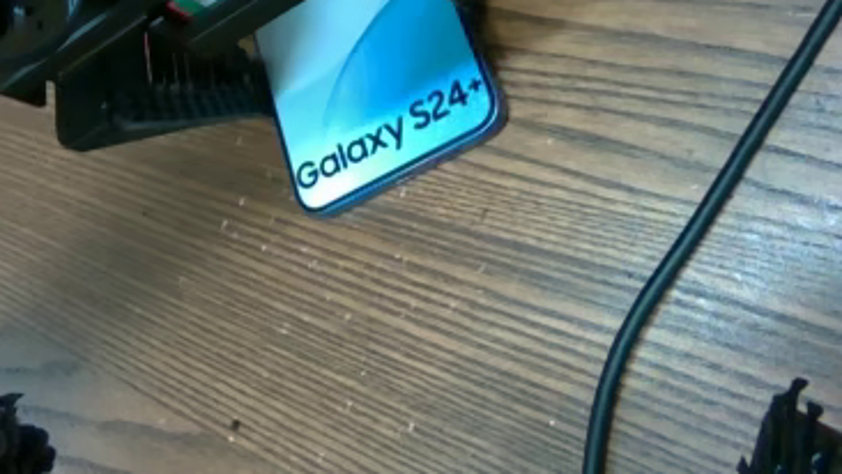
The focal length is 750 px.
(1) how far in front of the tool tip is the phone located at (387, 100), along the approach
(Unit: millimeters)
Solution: Approx. 149 mm.
